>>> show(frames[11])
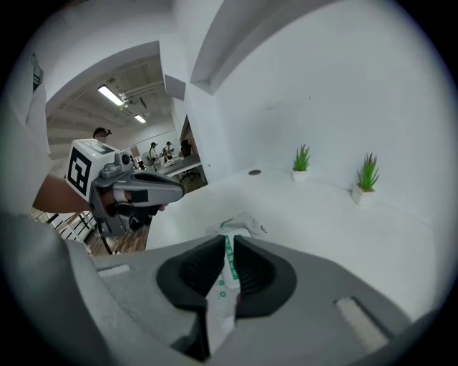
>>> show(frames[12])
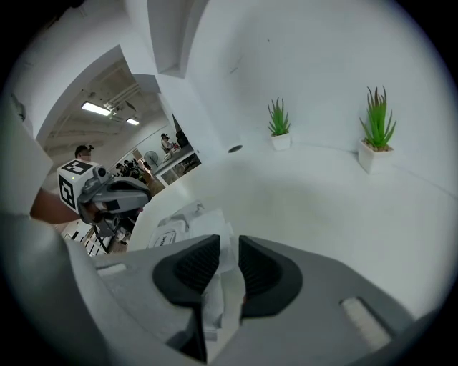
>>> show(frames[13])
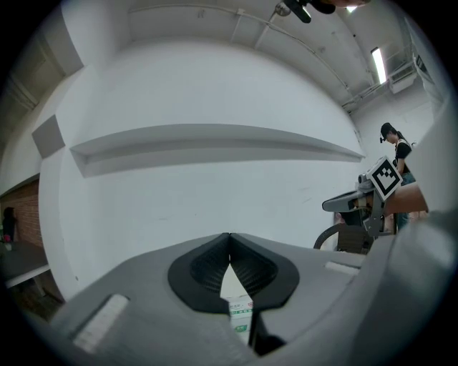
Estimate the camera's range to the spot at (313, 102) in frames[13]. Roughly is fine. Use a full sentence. The distance between the lens and the spot at (313, 102) in frames[13] is 101 cm.
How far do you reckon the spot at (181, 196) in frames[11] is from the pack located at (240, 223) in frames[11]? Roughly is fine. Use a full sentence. The spot at (181, 196) in frames[11] and the pack located at (240, 223) in frames[11] sit about 13 cm from each other.
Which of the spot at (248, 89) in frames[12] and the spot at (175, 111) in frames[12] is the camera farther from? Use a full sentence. When the spot at (248, 89) in frames[12] and the spot at (175, 111) in frames[12] are compared by camera distance, the farther is the spot at (175, 111) in frames[12].
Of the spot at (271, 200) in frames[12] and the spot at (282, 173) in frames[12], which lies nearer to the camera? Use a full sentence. The spot at (271, 200) in frames[12] and the spot at (282, 173) in frames[12] differ in depth, and the closer of them is the spot at (271, 200) in frames[12].
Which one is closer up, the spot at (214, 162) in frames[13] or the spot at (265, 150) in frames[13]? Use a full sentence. Checking the spot at (214, 162) in frames[13] against the spot at (265, 150) in frames[13], the one with less depth is the spot at (214, 162) in frames[13].
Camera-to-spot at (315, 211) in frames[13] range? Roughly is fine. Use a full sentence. The range from the camera to the spot at (315, 211) in frames[13] is 86 cm.
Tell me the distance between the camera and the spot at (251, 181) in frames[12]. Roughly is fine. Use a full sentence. In camera coordinates, the spot at (251, 181) in frames[12] has a depth of 24 cm.
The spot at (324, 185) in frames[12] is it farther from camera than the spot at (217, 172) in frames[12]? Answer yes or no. No
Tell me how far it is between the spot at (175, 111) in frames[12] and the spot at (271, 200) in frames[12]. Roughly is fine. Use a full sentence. A string stretched from the spot at (175, 111) in frames[12] to the spot at (271, 200) in frames[12] would measure 94 cm.
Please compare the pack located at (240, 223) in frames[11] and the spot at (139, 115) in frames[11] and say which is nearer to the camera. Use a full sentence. Measured from the camera, the closer of the pack located at (240, 223) in frames[11] and the spot at (139, 115) in frames[11] is the pack located at (240, 223) in frames[11].
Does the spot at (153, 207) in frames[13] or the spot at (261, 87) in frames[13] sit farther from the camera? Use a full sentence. Between the spot at (153, 207) in frames[13] and the spot at (261, 87) in frames[13], the one lying at greater depth is the spot at (261, 87) in frames[13].
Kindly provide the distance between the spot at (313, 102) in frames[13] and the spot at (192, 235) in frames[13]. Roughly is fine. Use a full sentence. The distance separating the spot at (313, 102) in frames[13] and the spot at (192, 235) in frames[13] is roughly 194 cm.
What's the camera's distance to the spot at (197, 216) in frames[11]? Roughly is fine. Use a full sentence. Measured from the camera, the spot at (197, 216) in frames[11] is 34 cm away.
